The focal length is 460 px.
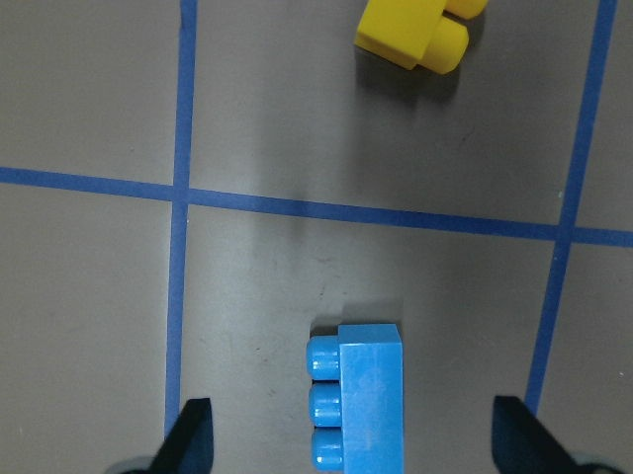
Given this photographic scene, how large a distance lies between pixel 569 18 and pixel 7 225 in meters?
0.364

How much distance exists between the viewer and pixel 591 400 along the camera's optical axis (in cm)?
30.5

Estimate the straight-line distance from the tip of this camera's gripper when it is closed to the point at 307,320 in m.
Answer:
0.143

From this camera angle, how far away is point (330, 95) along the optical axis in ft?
0.895

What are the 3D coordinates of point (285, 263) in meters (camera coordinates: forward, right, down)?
(0.294, -0.022, 0.016)

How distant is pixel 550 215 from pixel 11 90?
33.7cm

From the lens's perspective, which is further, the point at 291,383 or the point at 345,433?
the point at 291,383

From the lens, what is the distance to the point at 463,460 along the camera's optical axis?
31.7cm

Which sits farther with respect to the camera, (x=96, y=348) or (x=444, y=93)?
(x=96, y=348)

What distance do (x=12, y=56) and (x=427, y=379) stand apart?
329 millimetres

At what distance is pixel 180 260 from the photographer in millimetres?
295

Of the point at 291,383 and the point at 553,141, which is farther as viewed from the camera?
the point at 291,383

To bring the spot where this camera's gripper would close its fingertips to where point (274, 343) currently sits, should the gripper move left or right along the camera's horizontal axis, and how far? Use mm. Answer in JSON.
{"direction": "left", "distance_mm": 42}

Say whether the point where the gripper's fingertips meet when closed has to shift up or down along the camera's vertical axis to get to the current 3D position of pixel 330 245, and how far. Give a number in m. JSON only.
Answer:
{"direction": "up", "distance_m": 0.053}

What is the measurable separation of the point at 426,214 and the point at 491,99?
7.7cm

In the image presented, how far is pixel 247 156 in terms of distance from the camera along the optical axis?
281mm

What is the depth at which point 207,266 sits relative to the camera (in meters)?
0.296

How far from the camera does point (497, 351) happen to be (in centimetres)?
30.0

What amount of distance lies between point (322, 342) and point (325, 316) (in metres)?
0.021

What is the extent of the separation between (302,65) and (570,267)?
0.679 ft

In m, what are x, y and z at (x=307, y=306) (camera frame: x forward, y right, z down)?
(0.300, -0.008, 0.044)

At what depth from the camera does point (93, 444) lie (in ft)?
1.058

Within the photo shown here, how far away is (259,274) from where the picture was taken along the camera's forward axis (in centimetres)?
29.6

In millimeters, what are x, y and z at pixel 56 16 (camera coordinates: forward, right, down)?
(268, -154, -131)

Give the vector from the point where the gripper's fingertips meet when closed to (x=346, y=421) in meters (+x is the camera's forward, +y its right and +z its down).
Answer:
(0.122, 0.004, 0.055)
